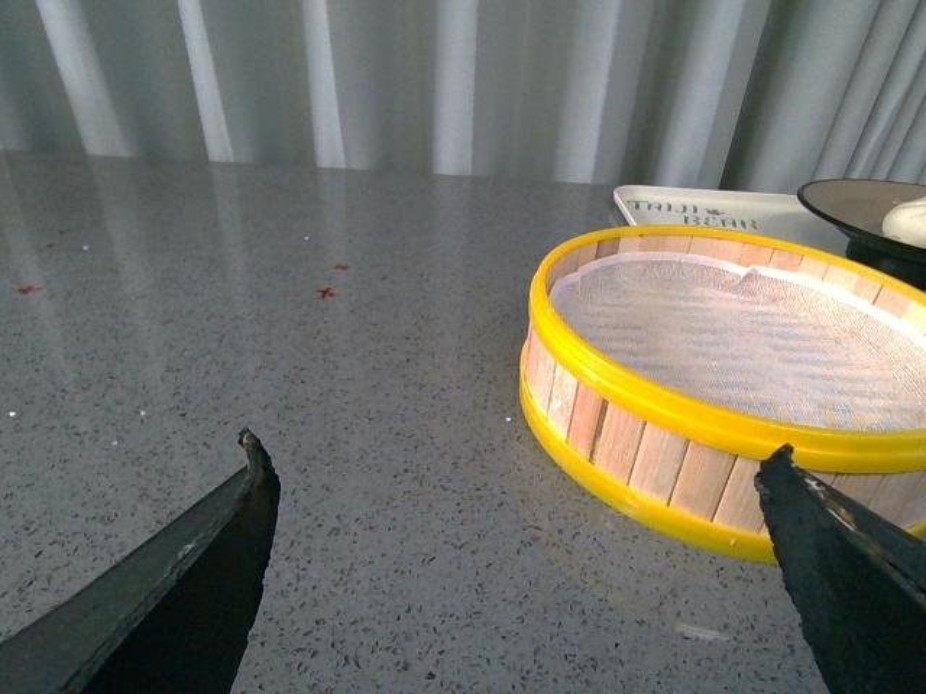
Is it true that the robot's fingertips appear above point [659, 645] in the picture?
yes
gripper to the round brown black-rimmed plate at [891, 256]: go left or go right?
right
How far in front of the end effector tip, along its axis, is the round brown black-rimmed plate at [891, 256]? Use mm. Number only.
310
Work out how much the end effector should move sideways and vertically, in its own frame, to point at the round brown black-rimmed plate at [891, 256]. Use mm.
298 right, 73 down
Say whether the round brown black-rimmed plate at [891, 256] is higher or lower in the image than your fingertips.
higher
